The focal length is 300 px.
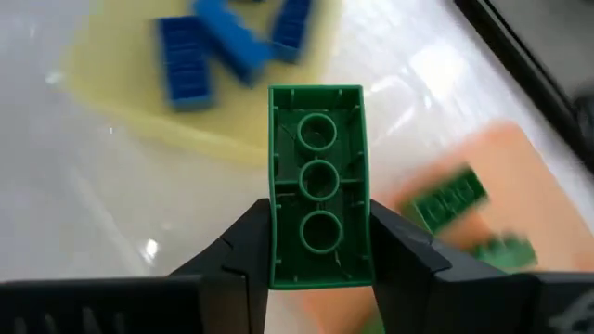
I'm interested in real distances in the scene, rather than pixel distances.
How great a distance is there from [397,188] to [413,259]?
0.625 ft

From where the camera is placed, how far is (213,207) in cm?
21.2

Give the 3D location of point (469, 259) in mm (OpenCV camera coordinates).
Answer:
(39, 21, 67)

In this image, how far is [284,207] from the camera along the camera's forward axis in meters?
0.097

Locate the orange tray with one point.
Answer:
(482, 168)

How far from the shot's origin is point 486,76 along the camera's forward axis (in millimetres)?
309

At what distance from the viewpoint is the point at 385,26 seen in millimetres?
291

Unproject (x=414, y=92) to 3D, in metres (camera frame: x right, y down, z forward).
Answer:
(0.111, -0.067, 0.280)

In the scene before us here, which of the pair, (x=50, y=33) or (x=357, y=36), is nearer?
(x=50, y=33)

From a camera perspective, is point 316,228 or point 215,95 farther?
point 215,95

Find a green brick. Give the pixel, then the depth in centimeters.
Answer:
[317,186], 10.1 centimeters

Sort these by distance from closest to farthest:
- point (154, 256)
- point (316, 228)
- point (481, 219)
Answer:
1. point (316, 228)
2. point (154, 256)
3. point (481, 219)

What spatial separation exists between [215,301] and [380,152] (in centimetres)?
22.9

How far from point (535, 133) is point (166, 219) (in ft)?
1.157

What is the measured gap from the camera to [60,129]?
0.199 metres

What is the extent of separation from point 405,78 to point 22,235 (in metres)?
0.310

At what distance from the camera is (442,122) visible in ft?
0.918

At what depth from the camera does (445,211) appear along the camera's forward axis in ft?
0.723

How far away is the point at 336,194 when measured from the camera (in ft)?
0.331
